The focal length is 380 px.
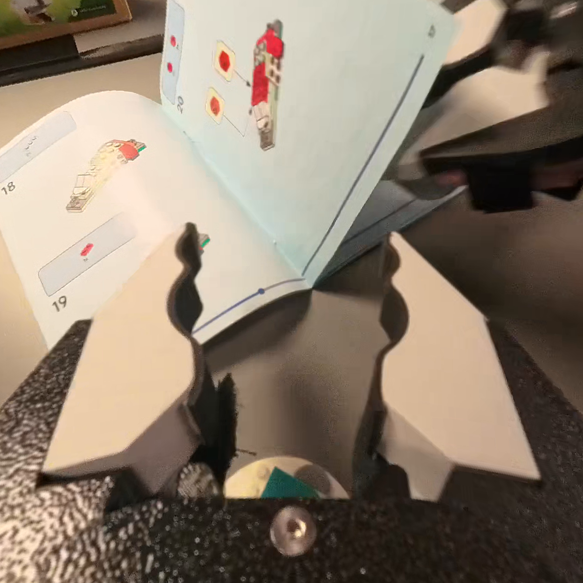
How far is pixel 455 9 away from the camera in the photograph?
5.77 inches

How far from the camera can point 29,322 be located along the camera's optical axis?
18.3cm

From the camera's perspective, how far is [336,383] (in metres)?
0.177

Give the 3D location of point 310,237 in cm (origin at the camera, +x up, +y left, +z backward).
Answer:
(2.7, -1.0, -18.1)

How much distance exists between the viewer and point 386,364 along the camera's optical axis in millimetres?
80

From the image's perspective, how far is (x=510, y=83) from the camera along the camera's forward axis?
12.6 cm

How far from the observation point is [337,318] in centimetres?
19.0

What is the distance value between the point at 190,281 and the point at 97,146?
0.158 meters

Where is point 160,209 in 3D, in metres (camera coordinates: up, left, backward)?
(0.044, 0.069, -0.195)

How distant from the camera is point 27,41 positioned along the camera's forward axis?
0.273 m

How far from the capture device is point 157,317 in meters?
0.091

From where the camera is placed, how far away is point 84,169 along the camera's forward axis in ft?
0.686

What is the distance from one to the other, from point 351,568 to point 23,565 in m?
0.043

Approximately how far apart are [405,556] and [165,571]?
0.098 feet

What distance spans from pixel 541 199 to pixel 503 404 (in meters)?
0.210

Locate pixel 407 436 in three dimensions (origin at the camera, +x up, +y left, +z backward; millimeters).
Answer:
(-25, -21, -69)

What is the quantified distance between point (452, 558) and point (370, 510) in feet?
0.036
